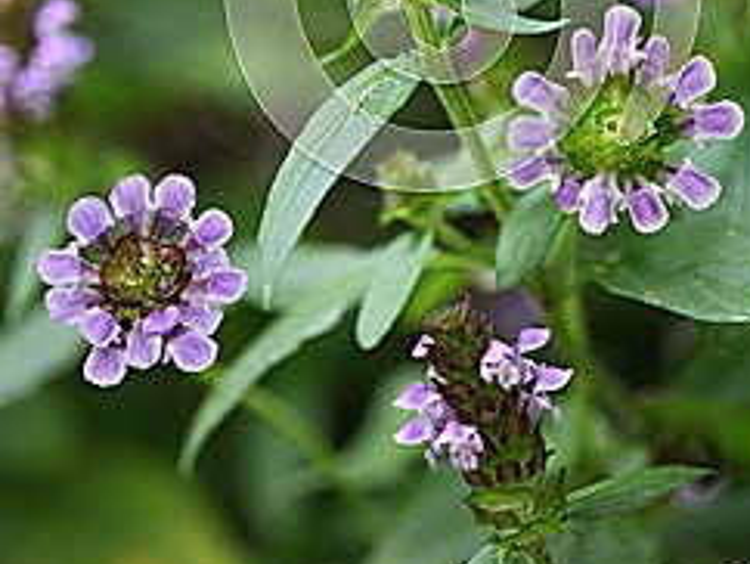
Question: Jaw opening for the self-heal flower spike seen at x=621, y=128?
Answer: Approximately 2.9 cm.

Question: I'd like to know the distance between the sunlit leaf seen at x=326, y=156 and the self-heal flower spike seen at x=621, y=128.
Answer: Just about 3.6 cm.

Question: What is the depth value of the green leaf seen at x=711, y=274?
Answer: Roughly 39.6 cm from the viewpoint.

